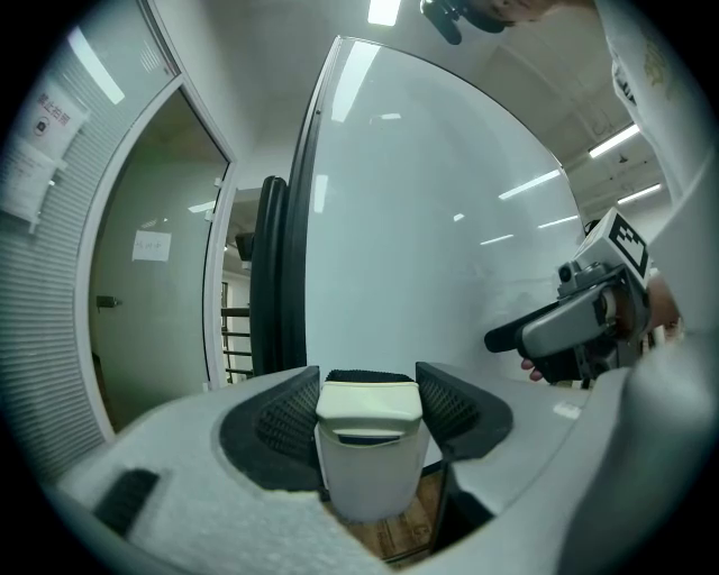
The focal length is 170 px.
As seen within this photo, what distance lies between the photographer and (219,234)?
3.771ft

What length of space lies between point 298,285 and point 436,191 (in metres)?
0.18

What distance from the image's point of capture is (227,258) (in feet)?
11.65

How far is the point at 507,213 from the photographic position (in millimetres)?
200

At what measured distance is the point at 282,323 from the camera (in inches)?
4.51

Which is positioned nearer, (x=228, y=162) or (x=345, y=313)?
(x=345, y=313)

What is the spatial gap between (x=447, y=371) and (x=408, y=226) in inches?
5.08

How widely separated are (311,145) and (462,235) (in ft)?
0.61

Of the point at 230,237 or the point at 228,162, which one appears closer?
the point at 228,162

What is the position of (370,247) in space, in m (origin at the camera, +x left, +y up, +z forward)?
(-0.006, 0.033, 0.143)

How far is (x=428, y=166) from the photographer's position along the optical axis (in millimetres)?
170

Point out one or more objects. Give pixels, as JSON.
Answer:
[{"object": "white block eraser", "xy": [370, 446]}]

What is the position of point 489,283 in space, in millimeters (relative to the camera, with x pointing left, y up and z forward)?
(-153, 3, 178)

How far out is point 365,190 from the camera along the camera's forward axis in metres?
0.15

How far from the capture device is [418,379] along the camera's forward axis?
0.280 ft

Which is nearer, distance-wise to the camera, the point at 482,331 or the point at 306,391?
the point at 306,391

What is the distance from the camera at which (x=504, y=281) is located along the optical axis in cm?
18.6

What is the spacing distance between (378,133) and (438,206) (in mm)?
113
